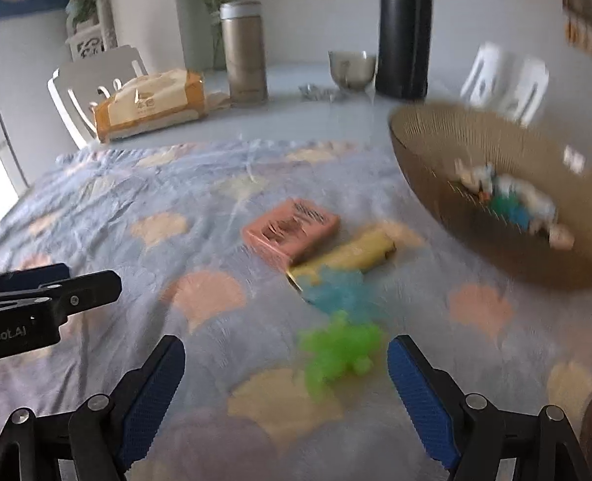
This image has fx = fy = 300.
Give me the depth of the point at (494, 355). Roughly is fine. Say it as you would aloud. -> one hundred forty-eight millimetres
Give me the depth of the point at (159, 116). Roughly is fine. Say it as you would aloud. -> four hundred twenty-one millimetres
Give me the depth of the point at (353, 69). Roughly is fine. Say it as you would aloud. -> five hundred thirty-two millimetres
Give me the depth of the point at (248, 296). Roughly is fine. Say it as you would aloud. -> one hundred eighty-eight millimetres
Give me the depth of the point at (67, 275). Roughly is fine. Say it as you would aloud. -> one hundred eighty-one millimetres
Give me the depth of the point at (36, 135). Roughly is fine. Say it as you would aloud. -> seven hundred twenty-nine millimetres
Along the viewing direction, how far away is the point at (536, 256)? Roughly is fine. Say it as you would aloud. -> one hundred thirty millimetres
